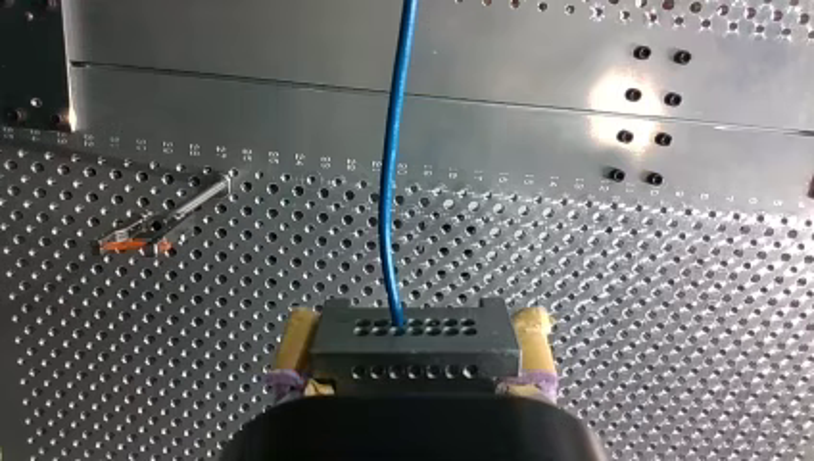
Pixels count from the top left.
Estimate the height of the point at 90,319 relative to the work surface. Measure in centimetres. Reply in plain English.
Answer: Relative to the work surface, the height of the point at 90,319 is 0.0 centimetres.
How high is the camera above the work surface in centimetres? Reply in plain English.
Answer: The camera is 44.6 centimetres above the work surface.
